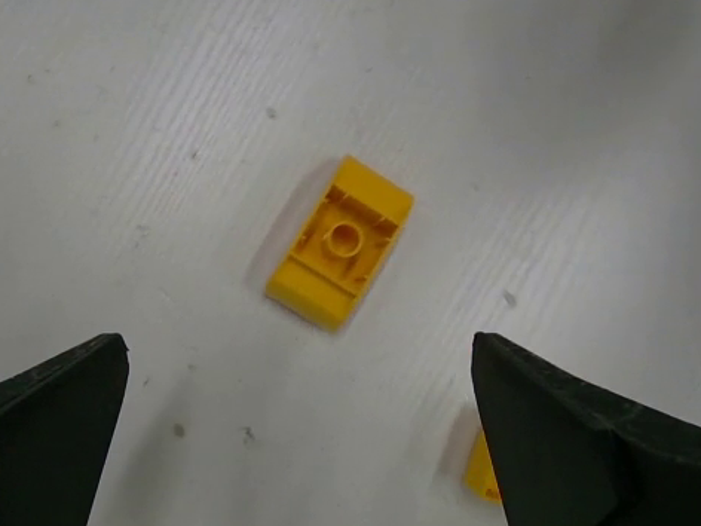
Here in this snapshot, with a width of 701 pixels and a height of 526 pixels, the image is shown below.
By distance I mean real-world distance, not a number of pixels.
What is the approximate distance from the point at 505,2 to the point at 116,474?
0.812 feet

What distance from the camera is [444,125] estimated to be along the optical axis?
9.58 inches

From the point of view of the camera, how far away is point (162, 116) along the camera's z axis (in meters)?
0.223

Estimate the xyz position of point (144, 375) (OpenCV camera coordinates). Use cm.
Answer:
(-7.9, 4.3, 21.7)

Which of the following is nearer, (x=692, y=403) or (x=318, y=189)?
(x=318, y=189)

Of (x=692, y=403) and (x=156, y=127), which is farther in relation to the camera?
(x=692, y=403)

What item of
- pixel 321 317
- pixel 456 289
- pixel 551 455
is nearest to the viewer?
pixel 551 455

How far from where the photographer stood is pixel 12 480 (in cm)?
9.3

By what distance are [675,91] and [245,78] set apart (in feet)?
0.609

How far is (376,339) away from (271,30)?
0.427 ft

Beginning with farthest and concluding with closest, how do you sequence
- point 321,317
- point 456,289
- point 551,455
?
1. point 456,289
2. point 321,317
3. point 551,455

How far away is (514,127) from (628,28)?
0.227 ft

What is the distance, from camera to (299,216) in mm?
231

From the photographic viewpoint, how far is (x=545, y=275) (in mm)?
248

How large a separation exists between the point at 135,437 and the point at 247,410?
0.043 meters

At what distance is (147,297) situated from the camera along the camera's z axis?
0.219 m

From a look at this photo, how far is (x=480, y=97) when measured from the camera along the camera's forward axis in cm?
24.7

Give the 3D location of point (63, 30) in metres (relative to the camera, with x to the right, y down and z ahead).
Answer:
(-0.110, -0.089, 0.218)

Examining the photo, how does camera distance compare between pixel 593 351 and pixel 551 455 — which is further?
pixel 593 351

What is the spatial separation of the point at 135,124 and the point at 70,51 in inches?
1.46

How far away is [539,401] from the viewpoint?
0.345 ft

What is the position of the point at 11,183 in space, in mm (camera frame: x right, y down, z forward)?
(-128, -30, 212)

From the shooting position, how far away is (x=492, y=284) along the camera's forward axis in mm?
243
